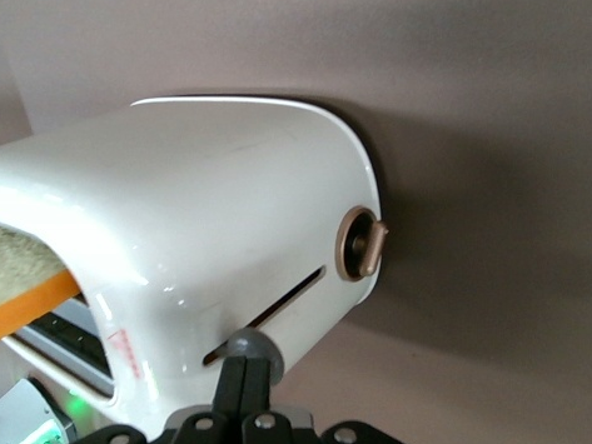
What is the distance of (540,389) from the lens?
0.887 feet

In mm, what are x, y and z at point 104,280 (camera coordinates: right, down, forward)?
(-69, 21, 172)

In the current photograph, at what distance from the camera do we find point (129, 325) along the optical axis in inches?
6.82

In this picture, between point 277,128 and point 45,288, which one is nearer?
point 45,288

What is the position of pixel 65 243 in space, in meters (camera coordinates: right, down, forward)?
(-0.087, 0.008, 0.180)

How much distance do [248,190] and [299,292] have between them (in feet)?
0.169

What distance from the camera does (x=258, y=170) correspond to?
212 mm

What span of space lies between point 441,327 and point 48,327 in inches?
9.00

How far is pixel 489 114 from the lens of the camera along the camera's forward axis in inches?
8.88

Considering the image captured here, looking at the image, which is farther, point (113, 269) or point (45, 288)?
point (45, 288)

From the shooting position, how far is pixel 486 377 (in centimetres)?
28.8

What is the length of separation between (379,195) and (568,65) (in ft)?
0.376

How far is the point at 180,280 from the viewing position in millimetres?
170

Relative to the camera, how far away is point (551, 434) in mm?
277

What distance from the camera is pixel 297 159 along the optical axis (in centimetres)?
22.8

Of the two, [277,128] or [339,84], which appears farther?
[339,84]

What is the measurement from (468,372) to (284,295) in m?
0.150
